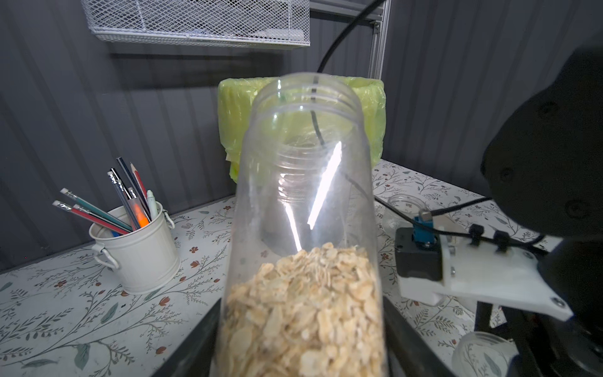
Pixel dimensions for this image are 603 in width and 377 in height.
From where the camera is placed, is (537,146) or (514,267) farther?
(514,267)

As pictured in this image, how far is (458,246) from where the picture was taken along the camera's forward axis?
0.154 m

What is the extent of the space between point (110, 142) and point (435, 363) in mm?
599

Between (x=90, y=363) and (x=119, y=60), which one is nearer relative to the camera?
(x=90, y=363)

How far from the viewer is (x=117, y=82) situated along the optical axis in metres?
0.418

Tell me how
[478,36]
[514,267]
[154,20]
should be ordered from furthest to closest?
[478,36] → [154,20] → [514,267]

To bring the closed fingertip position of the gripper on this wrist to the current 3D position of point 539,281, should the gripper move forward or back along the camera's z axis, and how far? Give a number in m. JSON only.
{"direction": "forward", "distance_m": 0.032}

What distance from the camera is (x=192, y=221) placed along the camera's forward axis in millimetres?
513

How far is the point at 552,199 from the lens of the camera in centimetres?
7.6

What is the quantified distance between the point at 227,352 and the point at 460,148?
2.609 ft

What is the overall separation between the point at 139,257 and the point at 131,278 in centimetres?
4.1

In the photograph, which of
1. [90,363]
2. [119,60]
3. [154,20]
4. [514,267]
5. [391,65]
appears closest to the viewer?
[514,267]

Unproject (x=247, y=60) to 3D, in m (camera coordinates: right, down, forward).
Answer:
(-0.140, -0.308, 0.543)

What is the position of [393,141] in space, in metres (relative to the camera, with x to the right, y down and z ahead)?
(0.359, -0.172, 0.826)

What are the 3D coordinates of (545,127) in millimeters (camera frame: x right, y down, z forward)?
(90, -21, 78)

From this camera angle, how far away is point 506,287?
0.133 metres

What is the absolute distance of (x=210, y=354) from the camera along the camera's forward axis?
2.82 inches

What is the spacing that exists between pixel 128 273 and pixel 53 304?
0.139 metres

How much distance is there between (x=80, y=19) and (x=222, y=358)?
1.860ft

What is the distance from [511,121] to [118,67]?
585mm

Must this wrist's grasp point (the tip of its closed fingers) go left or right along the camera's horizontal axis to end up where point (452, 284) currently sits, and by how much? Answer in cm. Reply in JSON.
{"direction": "right", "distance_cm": 10.2}

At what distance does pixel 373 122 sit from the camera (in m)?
0.305

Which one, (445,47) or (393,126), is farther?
(393,126)

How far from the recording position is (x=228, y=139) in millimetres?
308

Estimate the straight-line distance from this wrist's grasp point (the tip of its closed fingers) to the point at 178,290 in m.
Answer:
0.352

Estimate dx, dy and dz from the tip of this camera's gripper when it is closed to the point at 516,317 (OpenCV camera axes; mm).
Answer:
(132, 24, 34)

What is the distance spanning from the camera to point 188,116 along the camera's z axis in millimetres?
513
